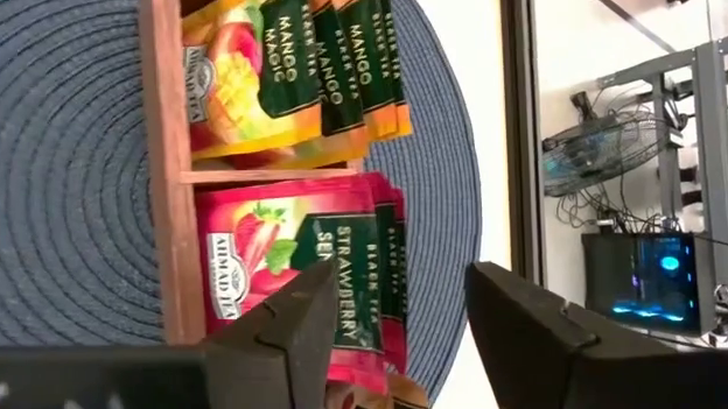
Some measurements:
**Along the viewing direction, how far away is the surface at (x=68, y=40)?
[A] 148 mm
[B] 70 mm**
A

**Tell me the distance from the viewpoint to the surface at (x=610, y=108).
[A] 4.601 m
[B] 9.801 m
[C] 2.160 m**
C

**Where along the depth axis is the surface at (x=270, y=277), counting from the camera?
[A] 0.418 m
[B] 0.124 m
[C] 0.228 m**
B

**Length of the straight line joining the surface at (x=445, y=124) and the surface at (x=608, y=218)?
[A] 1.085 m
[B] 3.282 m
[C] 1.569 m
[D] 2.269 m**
D

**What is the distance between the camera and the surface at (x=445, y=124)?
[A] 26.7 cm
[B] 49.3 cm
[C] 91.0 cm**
A

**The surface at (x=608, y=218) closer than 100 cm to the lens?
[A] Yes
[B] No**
B

